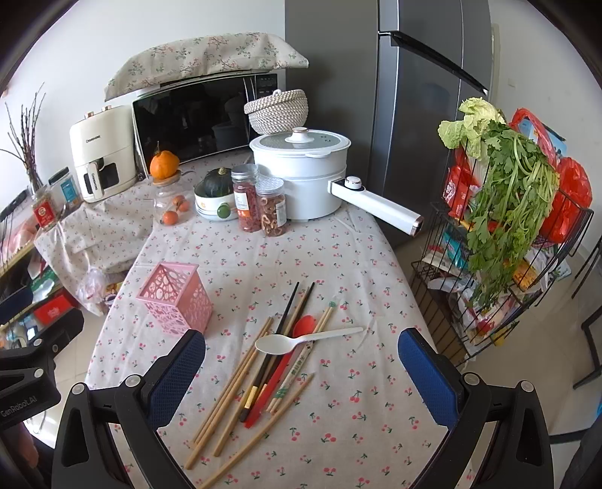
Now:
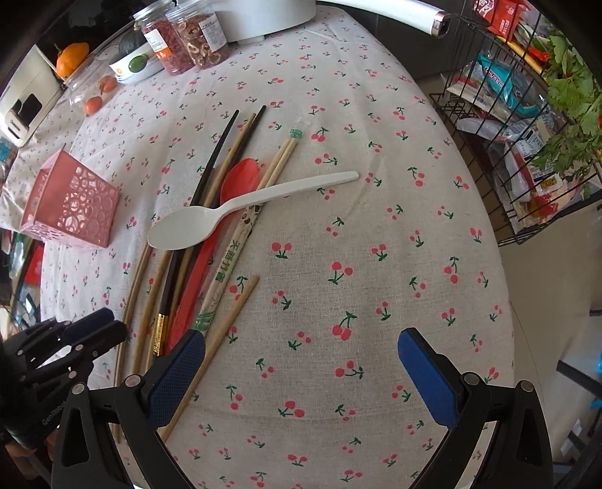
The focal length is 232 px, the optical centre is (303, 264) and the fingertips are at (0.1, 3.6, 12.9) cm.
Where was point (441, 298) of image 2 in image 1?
[404, 384]
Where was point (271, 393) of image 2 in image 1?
[317, 430]
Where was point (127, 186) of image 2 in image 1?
[219, 307]
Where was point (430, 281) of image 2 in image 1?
[397, 377]
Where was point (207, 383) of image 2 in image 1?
[277, 427]
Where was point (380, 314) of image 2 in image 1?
[373, 392]
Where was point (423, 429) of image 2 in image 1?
[403, 449]
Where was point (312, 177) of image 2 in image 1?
[341, 329]
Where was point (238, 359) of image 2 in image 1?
[299, 413]
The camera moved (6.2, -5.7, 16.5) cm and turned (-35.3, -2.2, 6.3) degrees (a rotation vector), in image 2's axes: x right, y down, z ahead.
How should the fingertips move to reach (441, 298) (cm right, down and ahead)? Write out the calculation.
In image 1: (404, 384)
Lens distortion: too large to triangulate
Depth by eye ≈ 13.7 cm
Right of the camera ≈ 9.5 cm
Down from the camera ≈ 2.3 cm
Offset = (right, down, depth) - fingertips = (9.5, 2.3, 13.7) - (0.1, 3.6, 12.9) = (9.4, -1.3, 0.8) cm
Is that point where the fingertips would close? no
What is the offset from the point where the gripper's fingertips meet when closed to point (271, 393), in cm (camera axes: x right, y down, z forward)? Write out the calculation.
In image 1: (317, 430)
Lens distortion: too large to triangulate
Depth by eye ≈ 13.7 cm
Right of the camera ≈ -2.1 cm
Down from the camera ≈ 8.6 cm
Offset = (right, down, depth) - fingertips = (-2.1, 8.6, 13.7) - (0.1, 3.6, 12.9) = (-2.2, 5.0, 0.8) cm
Is that point where the fingertips would close? no
